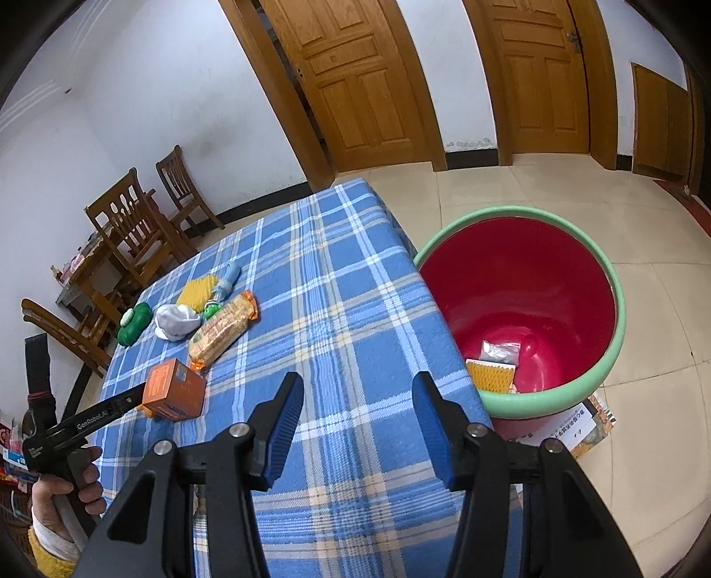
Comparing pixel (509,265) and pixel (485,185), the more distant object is pixel (485,185).
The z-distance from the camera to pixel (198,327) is 12.3 inches.
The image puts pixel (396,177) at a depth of 66.2 inches.
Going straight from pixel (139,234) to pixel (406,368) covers 66.4 inches.
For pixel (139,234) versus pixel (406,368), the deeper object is pixel (139,234).
